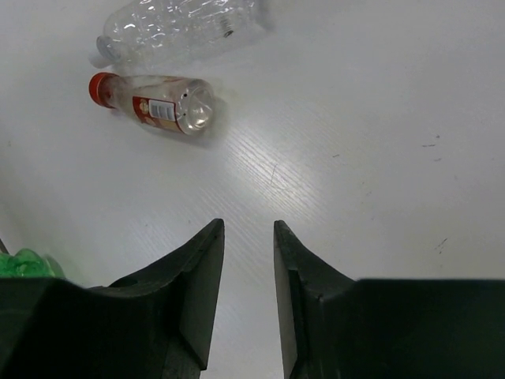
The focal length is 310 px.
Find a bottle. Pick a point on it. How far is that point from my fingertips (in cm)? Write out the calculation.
Where the fingertips would meet: at (247, 227), depth ≈ 14.9 cm
Bottle: at (170, 103), depth ≈ 29.6 cm
Forward = object depth - fingertip depth = 29.6 - 14.9 = 14.7 cm
Right of the fingertips ≈ -7.9 cm
Down from the fingertips ≈ -10.0 cm
Straight-line distance = √(forward² + right² + down²) = √(14.7² + (-7.9)² + (-10.0)²) = 19.5 cm
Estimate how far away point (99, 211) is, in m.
0.35
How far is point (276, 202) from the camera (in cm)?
29.8
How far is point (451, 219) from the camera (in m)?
0.25
